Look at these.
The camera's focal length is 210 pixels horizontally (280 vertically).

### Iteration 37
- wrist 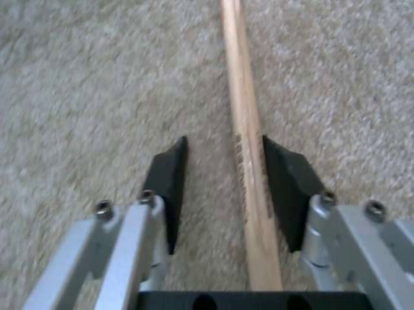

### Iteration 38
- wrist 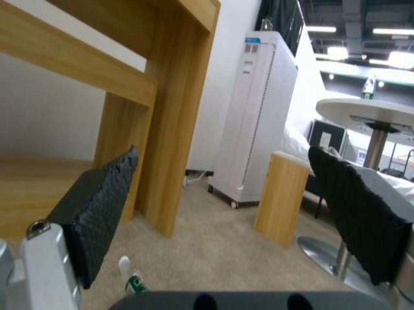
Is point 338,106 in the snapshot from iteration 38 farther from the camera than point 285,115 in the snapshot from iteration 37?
Yes
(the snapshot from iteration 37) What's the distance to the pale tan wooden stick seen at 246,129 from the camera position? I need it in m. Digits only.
0.114
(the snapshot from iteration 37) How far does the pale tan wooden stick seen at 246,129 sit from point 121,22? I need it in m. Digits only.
0.112
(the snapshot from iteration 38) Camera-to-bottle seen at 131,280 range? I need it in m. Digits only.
0.548
